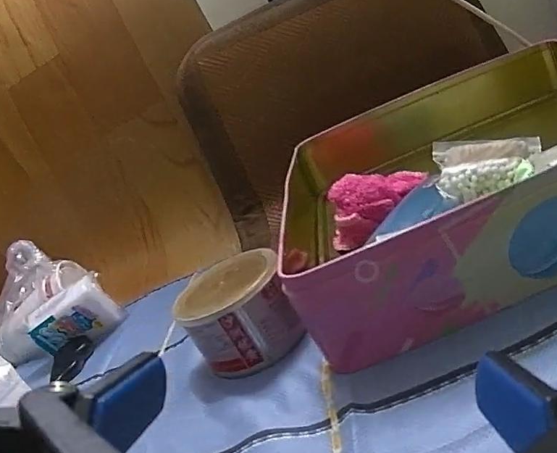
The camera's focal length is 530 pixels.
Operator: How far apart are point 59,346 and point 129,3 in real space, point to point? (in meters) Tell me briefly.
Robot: Straight-line distance, point 59,346 to point 129,3: 0.384 m.
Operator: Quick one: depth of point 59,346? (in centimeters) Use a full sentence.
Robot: The camera sees point 59,346 at a depth of 53.8 cm.
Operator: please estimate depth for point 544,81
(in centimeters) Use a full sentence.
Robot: The distance between the lens and point 544,81 is 48.7 cm.
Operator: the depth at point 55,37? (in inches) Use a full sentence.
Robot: Point 55,37 lies at roughly 22.5 in from the camera.
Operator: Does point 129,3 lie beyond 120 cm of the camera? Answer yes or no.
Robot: no
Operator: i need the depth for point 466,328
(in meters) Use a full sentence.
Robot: Point 466,328 lies at roughly 0.273 m from the camera.
